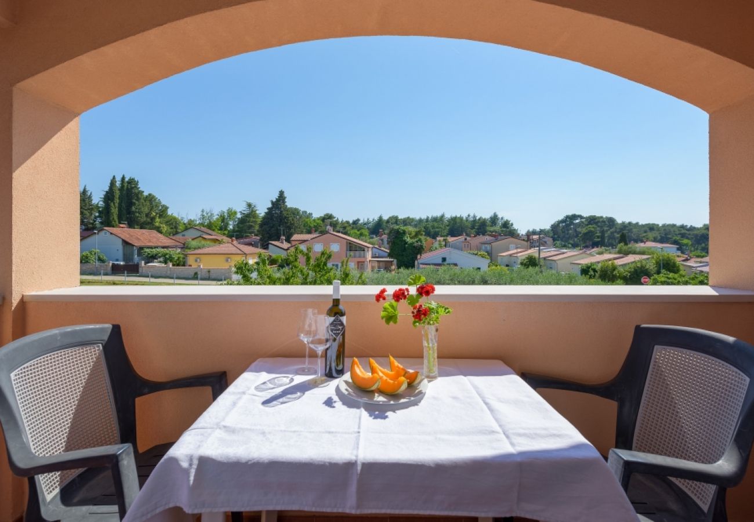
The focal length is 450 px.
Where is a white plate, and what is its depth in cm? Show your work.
Location: (381, 397)
Endpoints: (338, 388), (425, 393)
Size in the image = √((425 − 338)² + (393 − 388)²) = 87 px
Real size ≈ 24.7 cm
Distance = focal length × real size / size in the image = 450 × 24.7 / 87 = 127.8 cm
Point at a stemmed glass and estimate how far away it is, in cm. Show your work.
Location: (319, 345)
Endpoints: (317, 385), (321, 315)
Size in the image = √((321 − 317)² + (385 − 315)²) = 70 px
Real size ≈ 22.4 cm
Distance = focal length × real size / size in the image = 450 × 22.4 / 70 = 144.0 cm
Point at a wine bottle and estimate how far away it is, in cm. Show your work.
Location: (336, 335)
Endpoints: (334, 376), (337, 281)
Size in the image = √((337 − 334)² + (376 − 281)²) = 95 px
Real size ≈ 31.0 cm
Distance = focal length × real size / size in the image = 450 × 31.0 / 95 = 146.8 cm
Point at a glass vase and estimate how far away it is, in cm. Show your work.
Location: (430, 351)
Endpoints: (429, 325), (431, 380)
Size in the image = √((431 − 429)² + (380 − 325)²) = 55 px
Real size ≈ 17.9 cm
Distance = focal length × real size / size in the image = 450 × 17.9 / 55 = 146.5 cm
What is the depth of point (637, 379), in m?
1.552
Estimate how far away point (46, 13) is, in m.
1.686
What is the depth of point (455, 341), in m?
1.793
